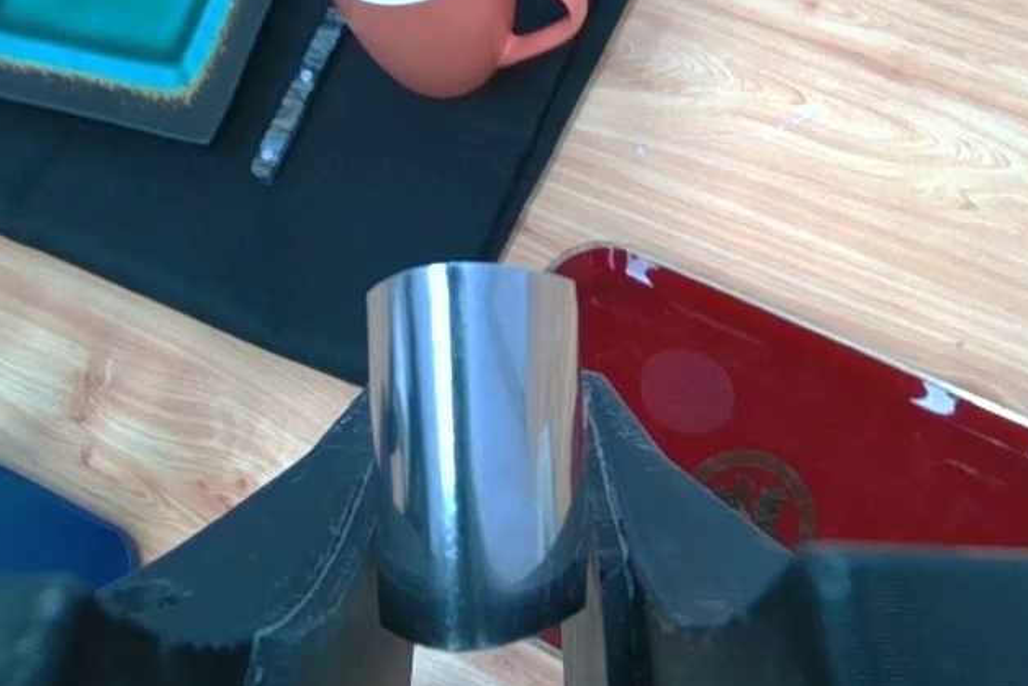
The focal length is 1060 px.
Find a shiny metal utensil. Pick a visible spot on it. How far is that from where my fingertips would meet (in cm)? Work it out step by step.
Where the fingertips would meet: pixel (479, 393), depth ≈ 14.9 cm
Shiny metal utensil: pixel (472, 336), depth ≈ 11.4 cm
Forward = object depth − fingertip depth = 11.4 − 14.9 = -3.5 cm
Right of the fingertips ≈ -0.1 cm
Down from the fingertips ≈ -1.0 cm
Straight-line distance = √(forward² + right² + down²) = √((-3.5)² + (-0.1)² + (-1.0)²) = 3.6 cm
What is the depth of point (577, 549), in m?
0.113
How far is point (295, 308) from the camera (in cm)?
48.8
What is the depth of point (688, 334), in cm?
46.5
